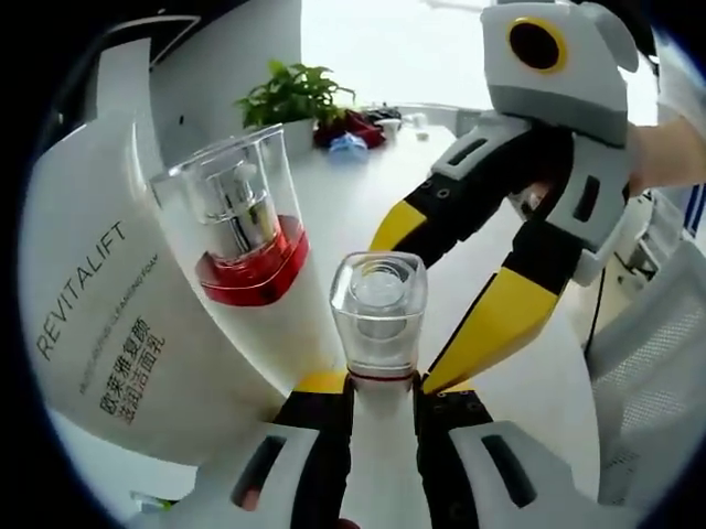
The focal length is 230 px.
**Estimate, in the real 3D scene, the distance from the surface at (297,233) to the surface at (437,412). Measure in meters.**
0.079 m

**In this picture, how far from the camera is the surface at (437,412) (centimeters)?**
6.8 cm

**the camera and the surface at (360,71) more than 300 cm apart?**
no

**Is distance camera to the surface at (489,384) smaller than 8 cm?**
no

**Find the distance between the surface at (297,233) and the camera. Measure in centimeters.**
7.8 cm

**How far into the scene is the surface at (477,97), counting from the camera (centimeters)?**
145.2 cm

